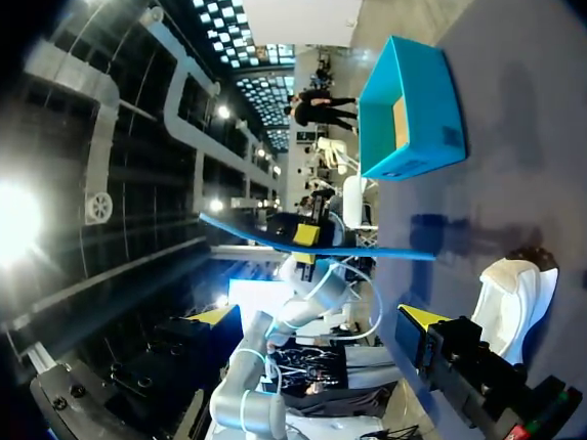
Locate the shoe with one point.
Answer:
(510, 297)

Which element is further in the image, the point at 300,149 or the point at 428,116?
the point at 300,149

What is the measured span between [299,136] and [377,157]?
268.55 inches

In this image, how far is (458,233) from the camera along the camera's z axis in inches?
13.89

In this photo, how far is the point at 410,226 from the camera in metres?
0.59

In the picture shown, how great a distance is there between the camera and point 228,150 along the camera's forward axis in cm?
717.4

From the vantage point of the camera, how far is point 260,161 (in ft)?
25.16

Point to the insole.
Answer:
(377, 253)

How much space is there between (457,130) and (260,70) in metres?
7.87

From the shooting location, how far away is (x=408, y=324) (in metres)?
0.09

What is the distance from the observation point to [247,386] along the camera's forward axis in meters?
0.41

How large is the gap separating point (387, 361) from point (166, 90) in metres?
6.71

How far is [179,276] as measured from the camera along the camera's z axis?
539.6 centimetres

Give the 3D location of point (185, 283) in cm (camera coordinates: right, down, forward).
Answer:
(-321.2, 181.3, 559.4)

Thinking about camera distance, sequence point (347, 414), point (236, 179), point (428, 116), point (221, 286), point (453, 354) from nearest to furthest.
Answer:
1. point (453, 354)
2. point (428, 116)
3. point (347, 414)
4. point (221, 286)
5. point (236, 179)

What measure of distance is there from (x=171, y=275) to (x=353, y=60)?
7.10 metres

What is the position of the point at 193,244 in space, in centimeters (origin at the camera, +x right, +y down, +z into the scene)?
(-305.2, 68.6, 600.4)

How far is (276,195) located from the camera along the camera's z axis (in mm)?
7556
